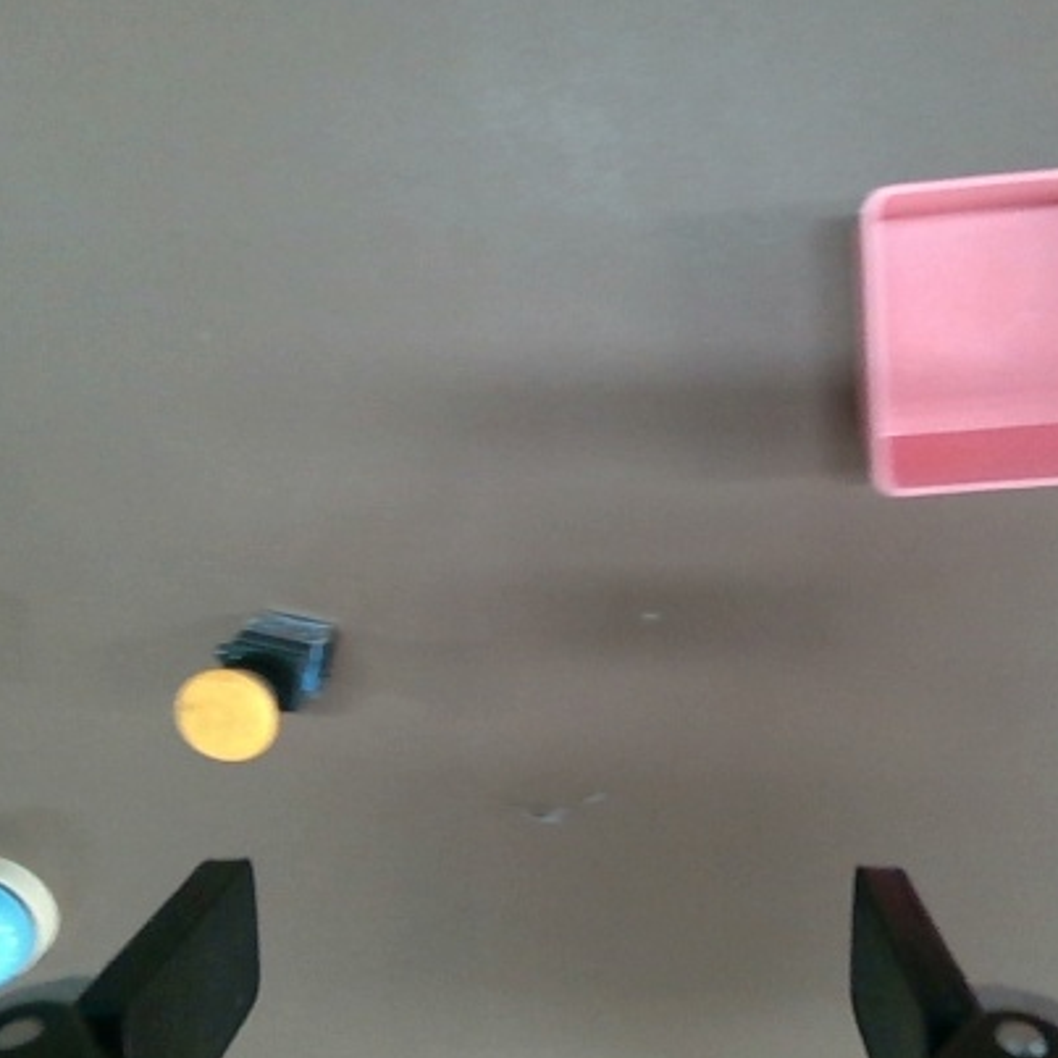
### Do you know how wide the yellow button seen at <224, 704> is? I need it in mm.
41

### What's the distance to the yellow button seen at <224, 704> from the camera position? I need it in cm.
39.7

